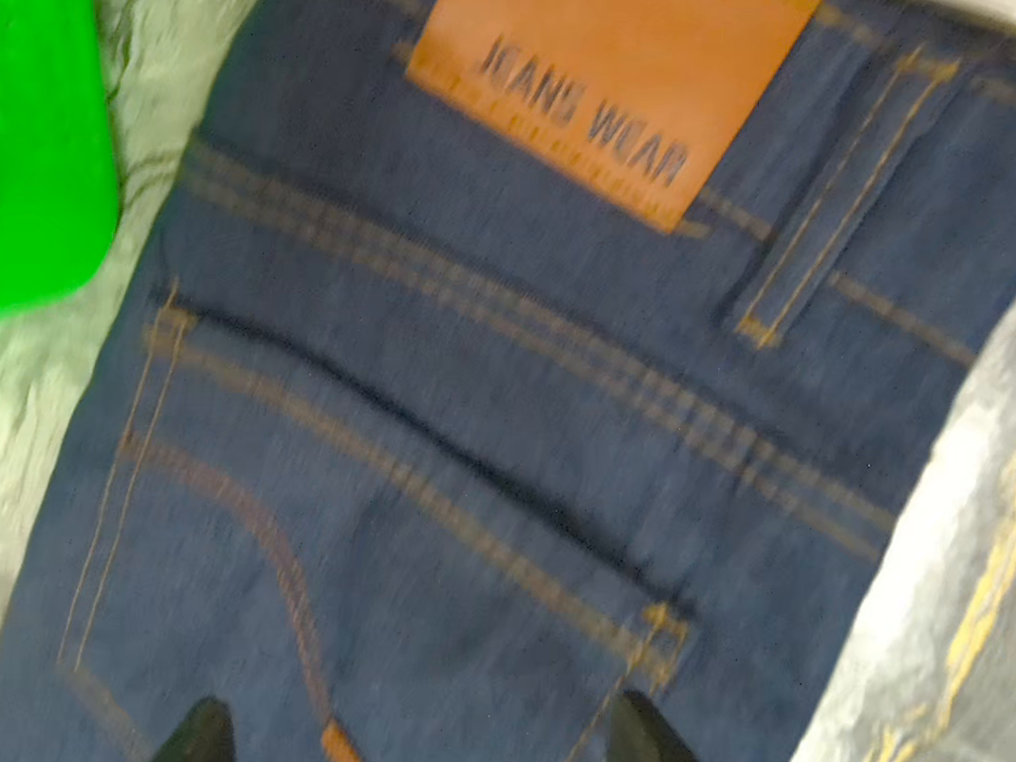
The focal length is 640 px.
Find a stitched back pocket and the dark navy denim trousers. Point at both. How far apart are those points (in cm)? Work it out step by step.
Stitched back pocket: pixel (310, 573), depth ≈ 18.8 cm
Dark navy denim trousers: pixel (488, 455), depth ≈ 16.9 cm
Gap in the image plane ≈ 6.1 cm
Depth gap = 18.8 - 16.9 = 1.9 cm
Straight-line distance = √(gap in the image plane² + depth gap²) = √(6.1² + 1.9²) = 6.4 cm
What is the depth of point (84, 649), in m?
0.212
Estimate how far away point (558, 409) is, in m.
0.161
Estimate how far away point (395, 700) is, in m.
0.180
